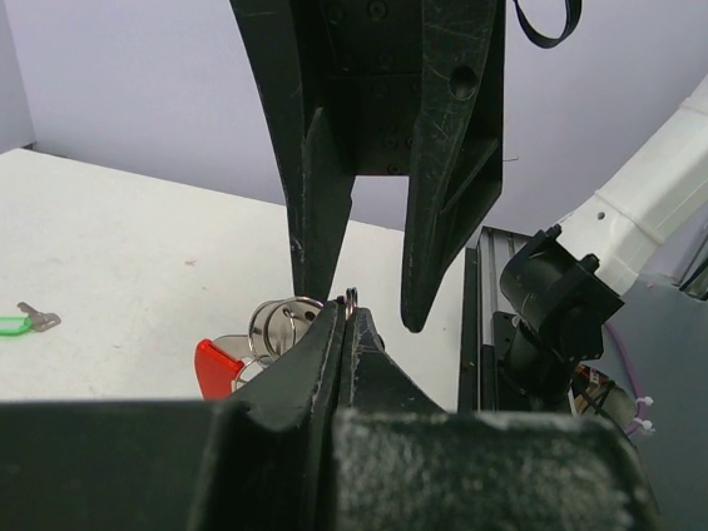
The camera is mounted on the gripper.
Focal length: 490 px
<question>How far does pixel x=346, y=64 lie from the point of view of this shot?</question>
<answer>0.177 meters</answer>
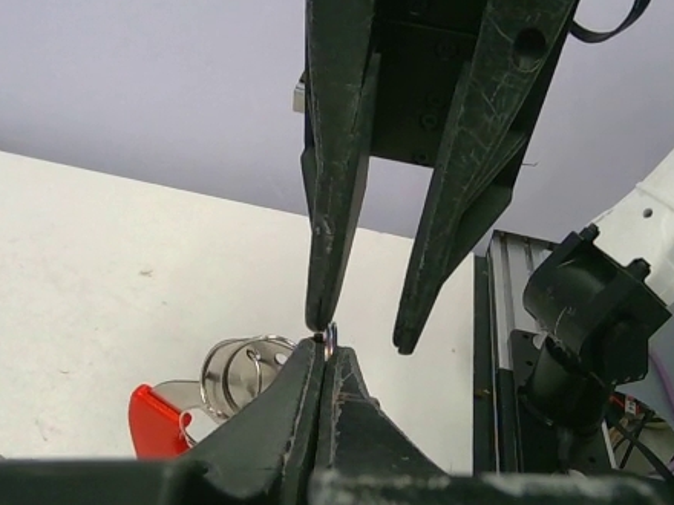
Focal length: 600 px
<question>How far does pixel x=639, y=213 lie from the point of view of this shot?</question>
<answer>0.397 meters</answer>
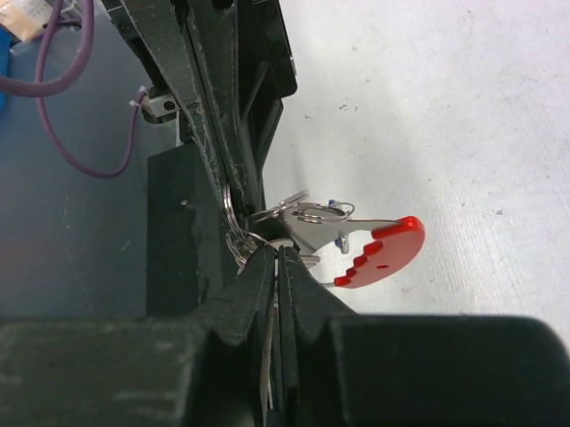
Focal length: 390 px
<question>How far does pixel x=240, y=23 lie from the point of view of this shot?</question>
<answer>0.164 meters</answer>
